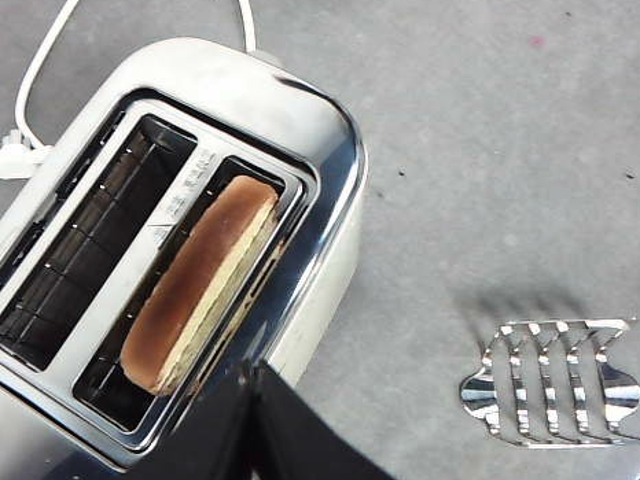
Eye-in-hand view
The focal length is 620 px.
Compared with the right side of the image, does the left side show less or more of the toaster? more
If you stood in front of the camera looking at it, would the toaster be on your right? yes
